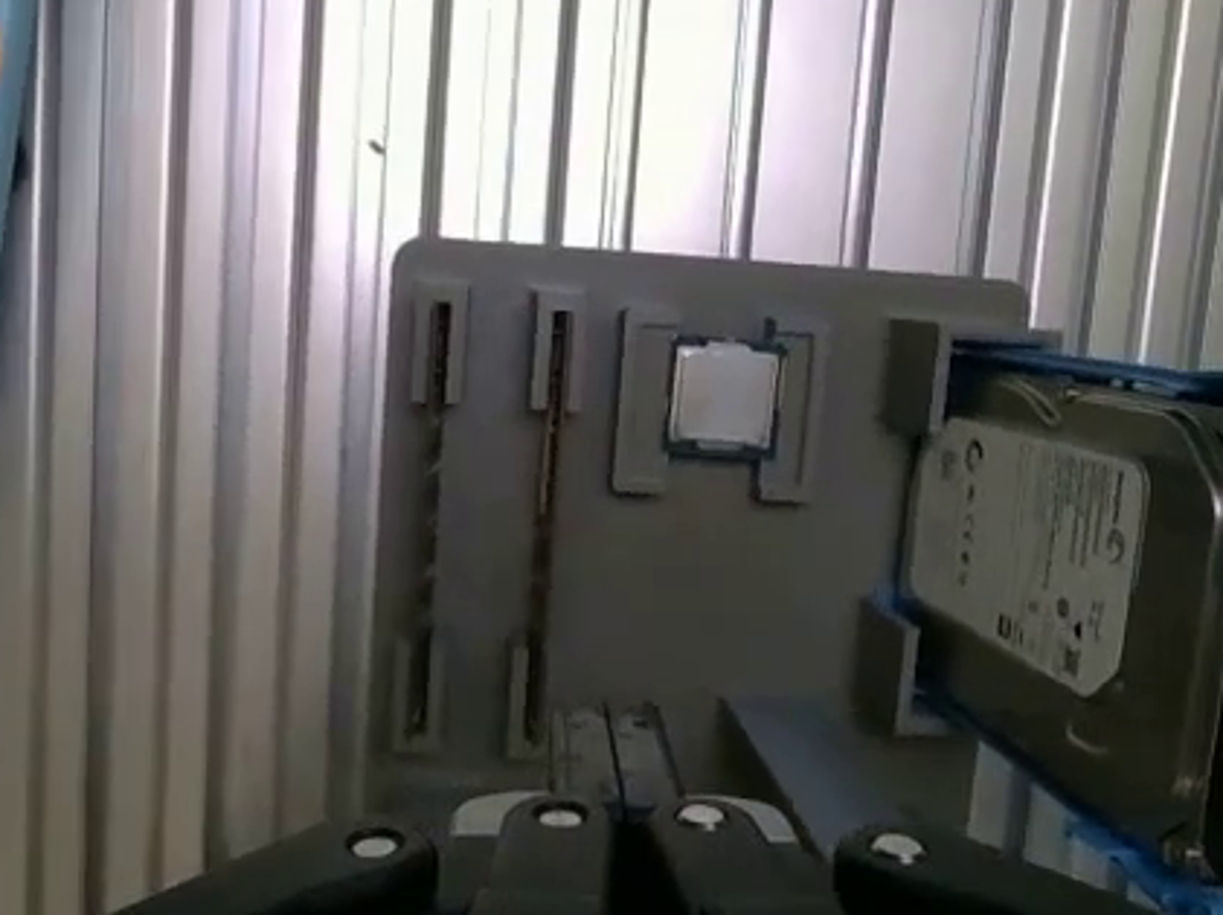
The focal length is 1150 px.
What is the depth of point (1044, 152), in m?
0.375
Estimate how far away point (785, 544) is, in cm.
37.6
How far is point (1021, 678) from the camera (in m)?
0.301
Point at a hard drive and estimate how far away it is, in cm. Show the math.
Position in the image: (1111, 628)
Opposite edges: (1057, 794), (1156, 382)
Span in the image = sqrt((1156 - 1057)**2 + (794 - 382)**2) = 424 px
True span ~ 10.4 cm
Distance = focal length * true span / span in the image = 1150 * 10.4 / 424 = 28.2 cm
